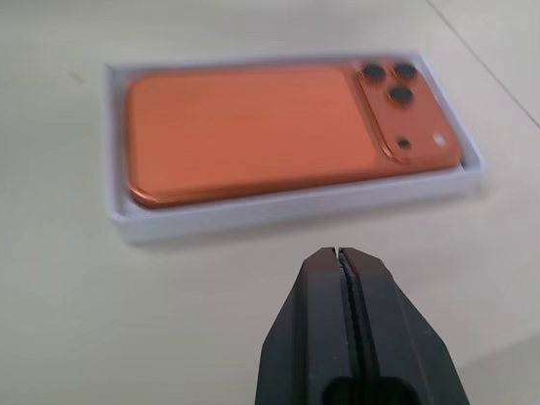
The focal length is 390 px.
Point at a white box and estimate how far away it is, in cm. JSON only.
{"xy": [140, 224], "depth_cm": 16.1}
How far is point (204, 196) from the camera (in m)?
0.17
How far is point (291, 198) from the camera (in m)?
0.17
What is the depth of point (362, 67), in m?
0.22
